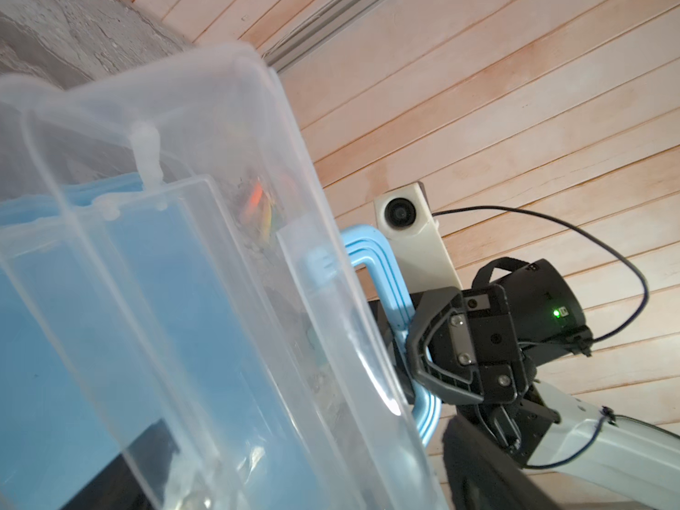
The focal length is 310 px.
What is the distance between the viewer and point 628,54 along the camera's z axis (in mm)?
555

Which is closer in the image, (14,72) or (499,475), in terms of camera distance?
(499,475)

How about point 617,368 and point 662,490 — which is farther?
point 617,368

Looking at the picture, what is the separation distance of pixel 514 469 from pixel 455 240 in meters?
0.611

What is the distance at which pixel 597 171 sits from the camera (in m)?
0.587

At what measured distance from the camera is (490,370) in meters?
0.204

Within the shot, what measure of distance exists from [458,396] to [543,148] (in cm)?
56.4

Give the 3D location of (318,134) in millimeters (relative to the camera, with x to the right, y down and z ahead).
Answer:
(-50, -242, 673)

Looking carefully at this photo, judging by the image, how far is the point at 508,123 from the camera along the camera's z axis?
1.973ft

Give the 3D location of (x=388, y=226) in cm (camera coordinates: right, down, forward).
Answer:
(3.3, -1.8, 22.8)

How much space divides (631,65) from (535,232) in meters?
0.274

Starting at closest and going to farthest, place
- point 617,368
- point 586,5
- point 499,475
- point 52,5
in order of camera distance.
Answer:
point 499,475
point 52,5
point 586,5
point 617,368

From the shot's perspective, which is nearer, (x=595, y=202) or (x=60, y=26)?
(x=60, y=26)

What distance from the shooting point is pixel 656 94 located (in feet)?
1.825

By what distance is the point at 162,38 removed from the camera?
39.6 cm

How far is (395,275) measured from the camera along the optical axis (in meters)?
0.175

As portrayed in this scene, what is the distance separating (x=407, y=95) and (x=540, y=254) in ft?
1.240

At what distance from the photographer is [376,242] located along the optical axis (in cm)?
16.7

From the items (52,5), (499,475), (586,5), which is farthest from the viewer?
(586,5)

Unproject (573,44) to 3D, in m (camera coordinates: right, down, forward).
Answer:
(0.381, -0.326, 0.565)

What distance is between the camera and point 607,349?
625 millimetres

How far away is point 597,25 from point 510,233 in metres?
0.330

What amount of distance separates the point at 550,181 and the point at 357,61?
0.419m
